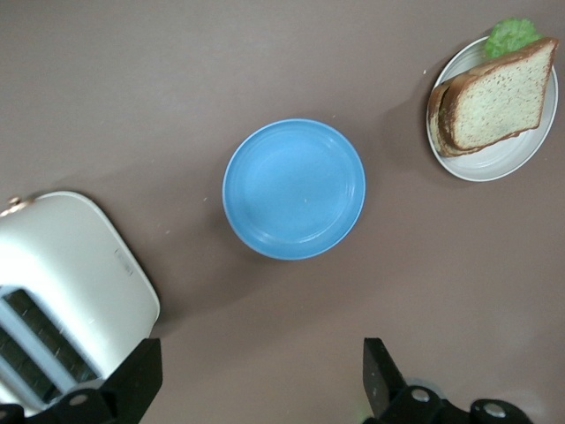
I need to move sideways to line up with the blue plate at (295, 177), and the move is 0.024 m to the right.
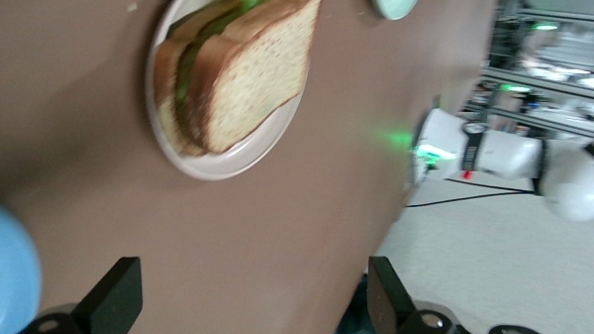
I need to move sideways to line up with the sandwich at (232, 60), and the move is 0.021 m to the left.
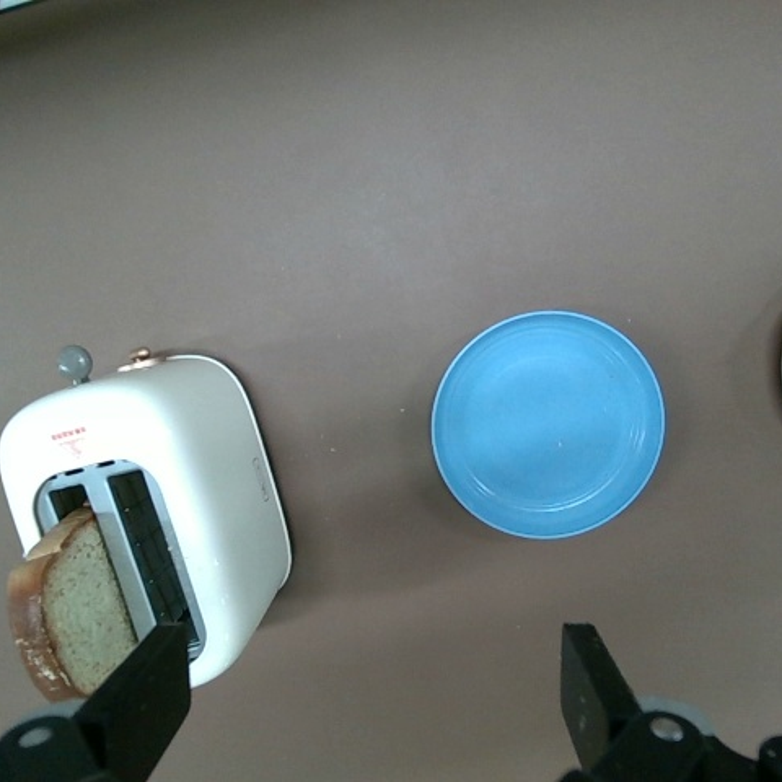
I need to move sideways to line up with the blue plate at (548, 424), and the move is 0.125 m to the right.
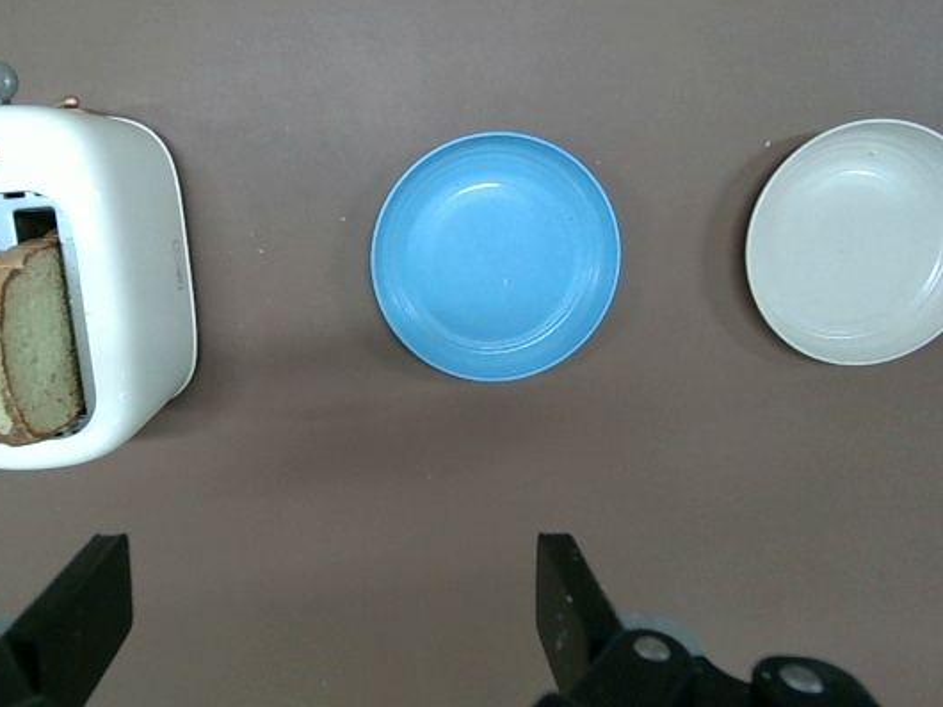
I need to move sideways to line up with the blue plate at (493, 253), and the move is 0.103 m to the right.
